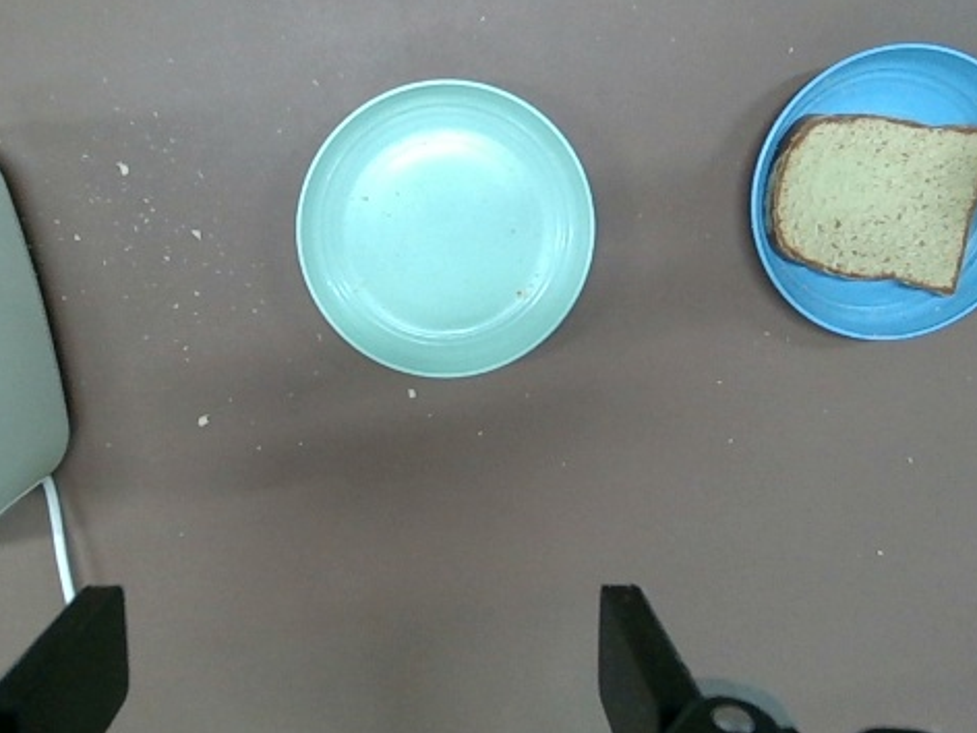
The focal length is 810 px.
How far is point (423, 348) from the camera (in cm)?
55.9
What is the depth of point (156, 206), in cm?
54.9
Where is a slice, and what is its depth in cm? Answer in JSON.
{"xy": [872, 195], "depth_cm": 53.3}
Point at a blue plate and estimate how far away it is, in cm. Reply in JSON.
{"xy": [928, 83], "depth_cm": 53.8}
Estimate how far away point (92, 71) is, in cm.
53.4
